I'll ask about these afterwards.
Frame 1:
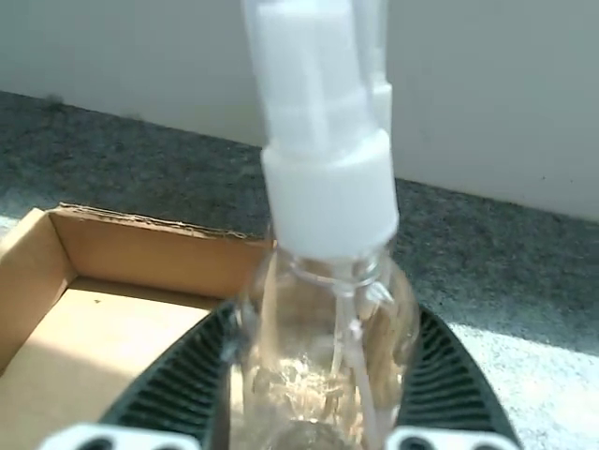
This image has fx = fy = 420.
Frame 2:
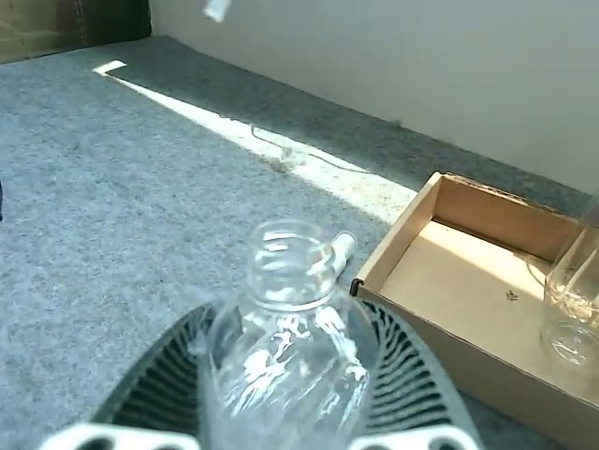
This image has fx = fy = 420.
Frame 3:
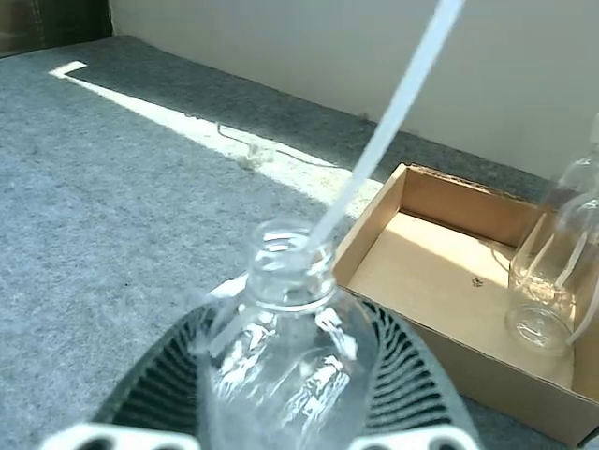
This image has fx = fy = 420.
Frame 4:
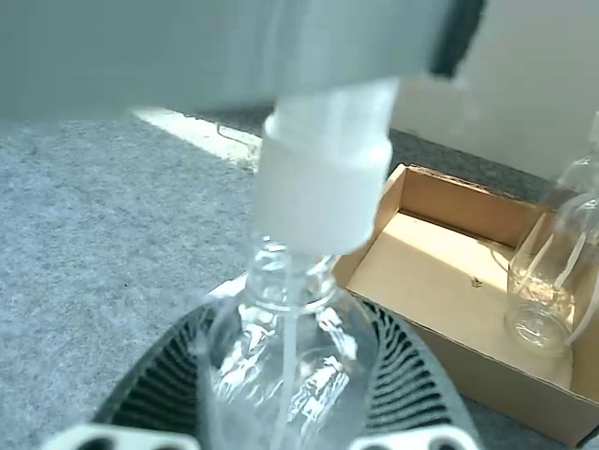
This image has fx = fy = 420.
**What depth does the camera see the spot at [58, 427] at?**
199 mm

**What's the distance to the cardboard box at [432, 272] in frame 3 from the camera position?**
299 mm

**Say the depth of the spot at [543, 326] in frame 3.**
266 mm

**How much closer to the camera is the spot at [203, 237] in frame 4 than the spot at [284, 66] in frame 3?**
219 mm

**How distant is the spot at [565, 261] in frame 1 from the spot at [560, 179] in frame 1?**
57 mm

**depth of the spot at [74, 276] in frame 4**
274 mm

